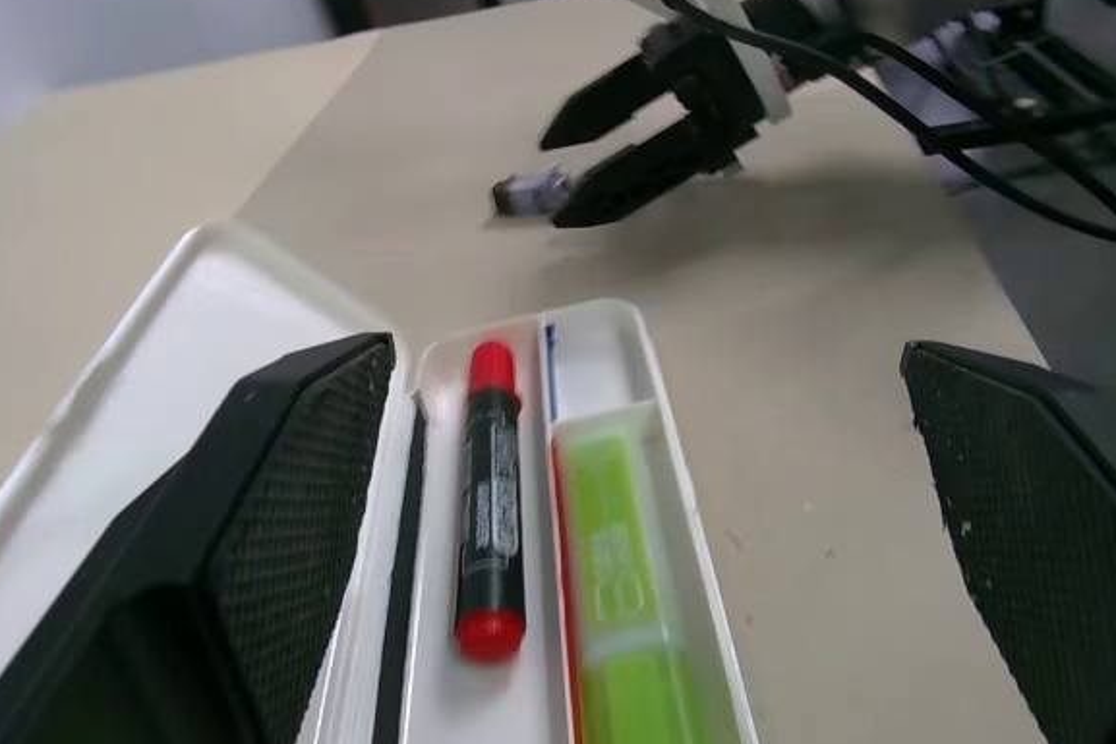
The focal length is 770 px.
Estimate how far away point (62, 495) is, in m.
0.16
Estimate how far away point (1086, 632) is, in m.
0.07
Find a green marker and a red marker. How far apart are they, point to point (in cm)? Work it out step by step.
Green marker: at (635, 683), depth ≈ 17.9 cm
Red marker: at (490, 619), depth ≈ 19.8 cm
Difference in the image plane ≈ 3.8 cm
Depth difference = 19.8 - 17.9 = 1.9 cm
Total distance = sqrt(difference in the image plane^2 + depth difference^2) = sqrt(3.8^2 + 1.9^2) = 4.2 cm
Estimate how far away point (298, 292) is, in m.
0.26
